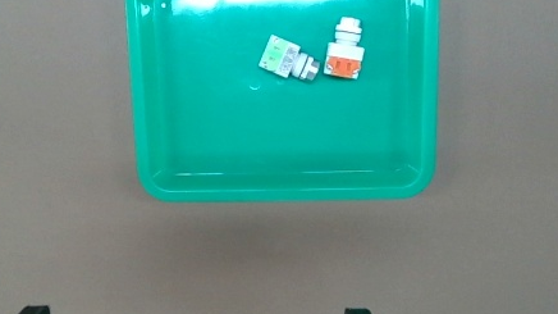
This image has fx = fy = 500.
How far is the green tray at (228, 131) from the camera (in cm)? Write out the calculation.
Physical size ≈ 32.5 cm
Edges: (132, 82), (437, 73)
Size in pixels = √((437 - 132)² + (82 - 73)²) = 305 px
Distance = focal length · physical size / size in pixels = 500 · 32.5 / 305 = 53.3 cm
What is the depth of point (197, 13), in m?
0.558
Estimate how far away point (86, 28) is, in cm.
57.2
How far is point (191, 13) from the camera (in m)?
0.559
